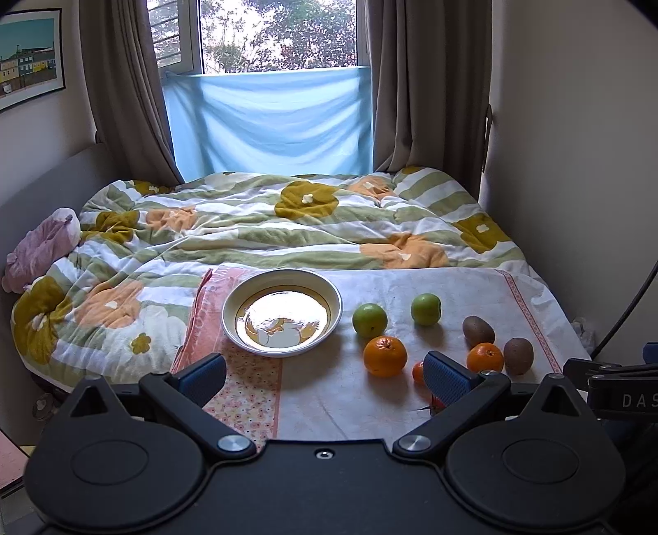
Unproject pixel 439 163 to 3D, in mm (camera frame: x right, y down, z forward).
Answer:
(582, -616, 1385)

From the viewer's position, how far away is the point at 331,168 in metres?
1.669

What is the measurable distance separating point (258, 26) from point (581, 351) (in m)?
1.840

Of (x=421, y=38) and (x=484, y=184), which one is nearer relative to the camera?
(x=421, y=38)

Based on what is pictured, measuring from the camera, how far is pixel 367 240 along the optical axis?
102.2 cm

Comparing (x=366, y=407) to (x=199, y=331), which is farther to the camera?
(x=199, y=331)

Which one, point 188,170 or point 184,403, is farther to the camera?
point 188,170

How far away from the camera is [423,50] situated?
3.340 ft

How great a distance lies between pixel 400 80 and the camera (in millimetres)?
1118

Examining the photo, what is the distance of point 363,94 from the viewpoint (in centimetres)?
140.0

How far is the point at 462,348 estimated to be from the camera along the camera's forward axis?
0.452m

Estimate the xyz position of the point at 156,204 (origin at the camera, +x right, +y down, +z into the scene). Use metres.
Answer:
(-0.769, -0.372, 1.221)

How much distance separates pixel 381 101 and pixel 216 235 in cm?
97.3

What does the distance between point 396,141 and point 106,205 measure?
1.391 meters

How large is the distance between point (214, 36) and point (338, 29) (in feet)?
2.206

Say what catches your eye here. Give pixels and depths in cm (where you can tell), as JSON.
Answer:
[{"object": "mandarin", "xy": [418, 373]}, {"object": "empty bowl", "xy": [282, 312], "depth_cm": 52.0}]

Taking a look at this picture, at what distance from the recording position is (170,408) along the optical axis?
0.074 meters

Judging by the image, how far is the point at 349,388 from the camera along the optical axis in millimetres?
410
